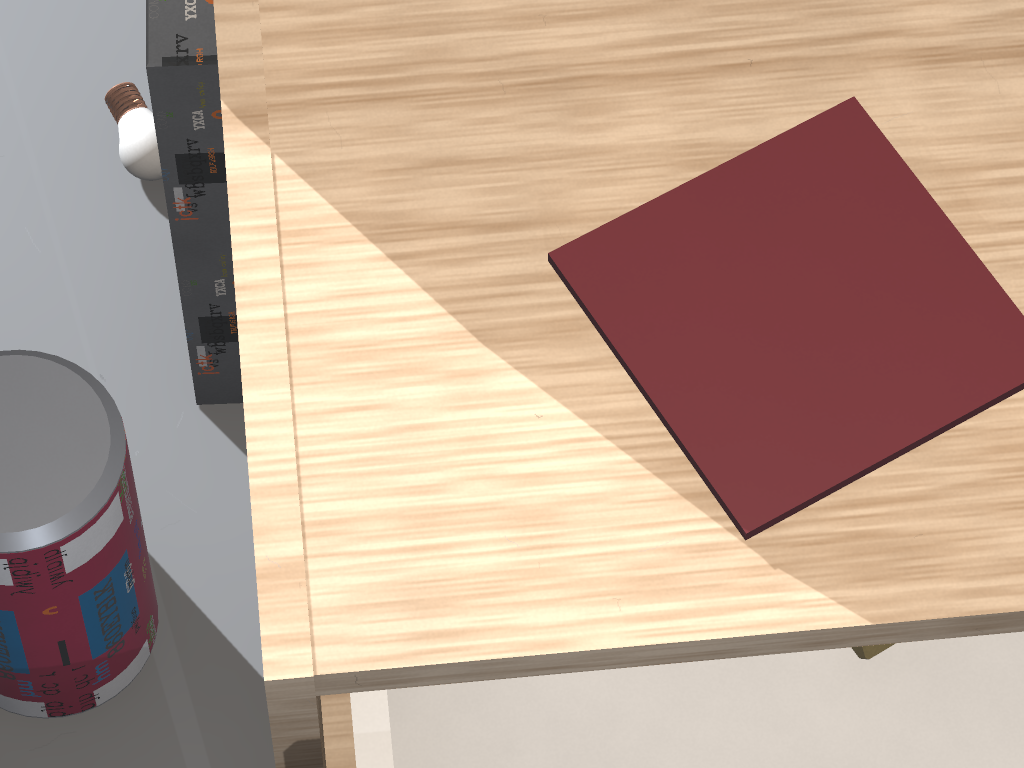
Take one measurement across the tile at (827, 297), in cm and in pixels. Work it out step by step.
Real size ≈ 8.1 cm
Opposite edges: (645, 397), (955, 229)
Size in the image = √((955 - 645)² + (397 - 229)²) = 353 px
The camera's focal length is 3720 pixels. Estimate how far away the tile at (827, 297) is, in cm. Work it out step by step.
Distance from the camera = focal length × real size / size in the image = 3720 × 8.1 / 353 = 85.4 cm
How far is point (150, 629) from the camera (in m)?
1.15
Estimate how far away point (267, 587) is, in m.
0.78
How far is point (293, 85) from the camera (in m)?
0.84
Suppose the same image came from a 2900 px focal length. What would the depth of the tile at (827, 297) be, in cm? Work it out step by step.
Distance from the camera = focal length × real size / size in the image = 2900 × 8.1 / 353 = 66.5 cm
